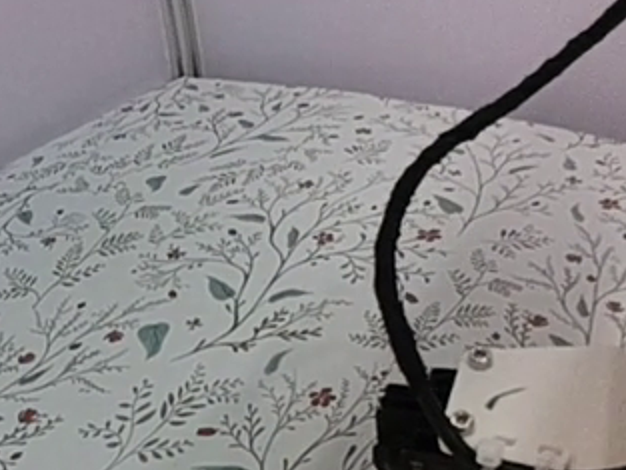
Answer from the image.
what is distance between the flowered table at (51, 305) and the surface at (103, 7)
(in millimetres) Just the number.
479
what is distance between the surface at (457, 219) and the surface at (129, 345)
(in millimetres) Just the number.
256
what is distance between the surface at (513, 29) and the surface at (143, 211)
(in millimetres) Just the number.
440
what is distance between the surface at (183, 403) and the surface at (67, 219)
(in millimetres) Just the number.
260
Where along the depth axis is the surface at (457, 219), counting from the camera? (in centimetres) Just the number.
50.3
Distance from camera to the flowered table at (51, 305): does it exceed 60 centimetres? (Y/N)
N
